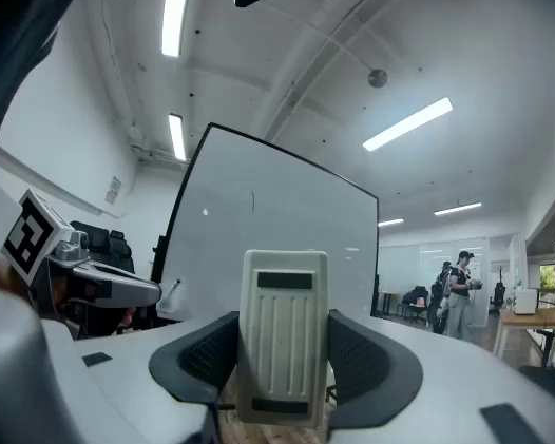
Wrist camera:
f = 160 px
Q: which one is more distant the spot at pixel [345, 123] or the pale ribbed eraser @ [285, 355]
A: the spot at pixel [345, 123]
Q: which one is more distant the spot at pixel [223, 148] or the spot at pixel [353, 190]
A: the spot at pixel [353, 190]
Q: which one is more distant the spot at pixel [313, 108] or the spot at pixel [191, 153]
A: the spot at pixel [191, 153]
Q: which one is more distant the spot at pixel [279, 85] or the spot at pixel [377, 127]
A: the spot at pixel [377, 127]
